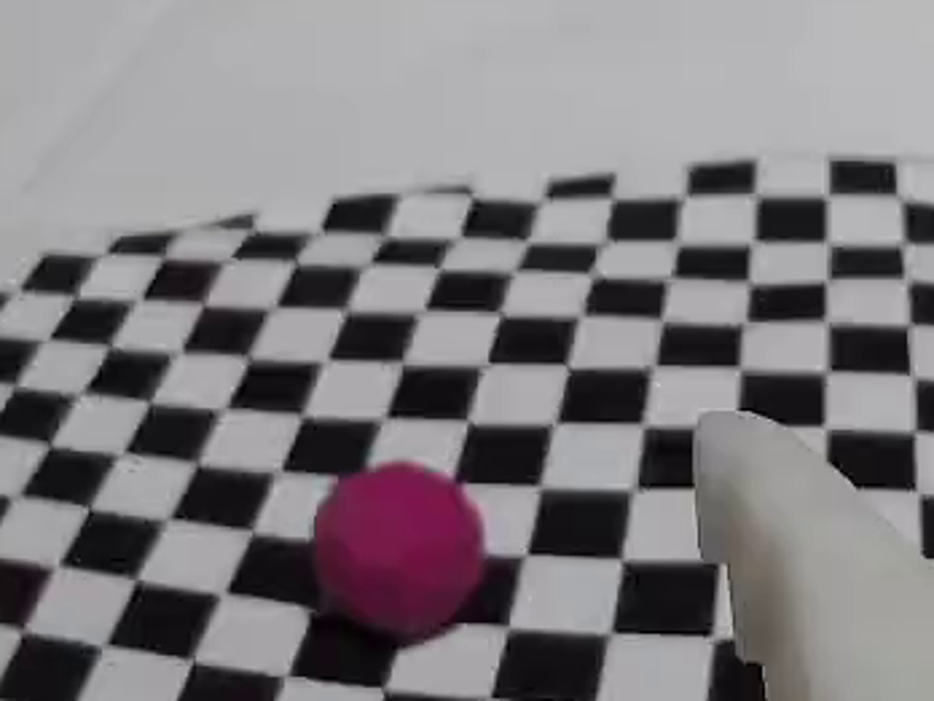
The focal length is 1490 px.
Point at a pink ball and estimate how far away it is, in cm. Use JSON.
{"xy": [398, 535], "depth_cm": 26.3}
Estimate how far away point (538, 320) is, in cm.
36.2
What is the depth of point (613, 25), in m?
0.51
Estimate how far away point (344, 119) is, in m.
0.46
